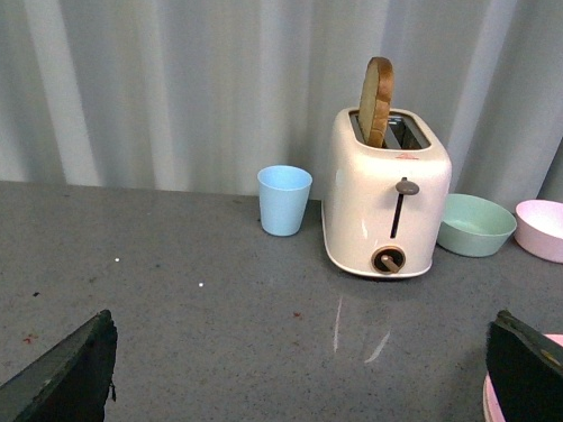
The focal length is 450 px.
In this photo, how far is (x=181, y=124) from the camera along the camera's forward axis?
28.02 inches

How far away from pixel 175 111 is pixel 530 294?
21.95 inches

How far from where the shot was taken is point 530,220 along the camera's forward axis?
2.328 ft

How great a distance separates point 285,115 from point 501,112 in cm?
32.9

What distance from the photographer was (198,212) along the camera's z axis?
70.9 cm

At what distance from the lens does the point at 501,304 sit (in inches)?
21.52

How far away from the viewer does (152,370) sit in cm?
42.3

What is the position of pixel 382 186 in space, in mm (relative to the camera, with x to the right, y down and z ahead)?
(111, -26, 503)

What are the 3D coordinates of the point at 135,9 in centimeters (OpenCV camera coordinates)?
(-20.5, -28.3, 63.0)

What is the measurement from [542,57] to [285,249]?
44.2cm

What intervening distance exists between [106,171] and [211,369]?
1.533 ft

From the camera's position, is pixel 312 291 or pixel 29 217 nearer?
pixel 312 291

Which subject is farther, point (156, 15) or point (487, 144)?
point (487, 144)

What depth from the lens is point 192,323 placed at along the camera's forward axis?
485 mm

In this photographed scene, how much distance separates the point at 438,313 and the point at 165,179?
479 millimetres

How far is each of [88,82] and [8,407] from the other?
711mm

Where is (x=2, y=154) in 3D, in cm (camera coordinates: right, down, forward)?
(-47.3, -9.7, 74.0)

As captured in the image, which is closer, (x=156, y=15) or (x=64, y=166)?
(x=156, y=15)

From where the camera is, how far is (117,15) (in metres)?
0.647

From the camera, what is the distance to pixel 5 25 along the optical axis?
661 millimetres

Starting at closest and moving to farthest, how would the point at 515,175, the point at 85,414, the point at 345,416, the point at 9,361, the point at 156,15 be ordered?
the point at 85,414, the point at 345,416, the point at 9,361, the point at 156,15, the point at 515,175

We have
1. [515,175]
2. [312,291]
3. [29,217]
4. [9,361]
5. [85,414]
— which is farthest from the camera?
[515,175]

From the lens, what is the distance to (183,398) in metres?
0.397
